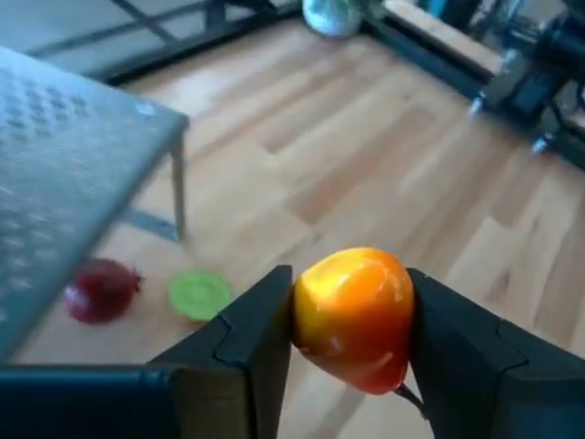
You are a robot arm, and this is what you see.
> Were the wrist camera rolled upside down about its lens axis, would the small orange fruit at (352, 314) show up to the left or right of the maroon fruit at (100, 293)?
left
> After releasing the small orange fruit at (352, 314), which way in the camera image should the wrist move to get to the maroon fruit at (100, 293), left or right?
left
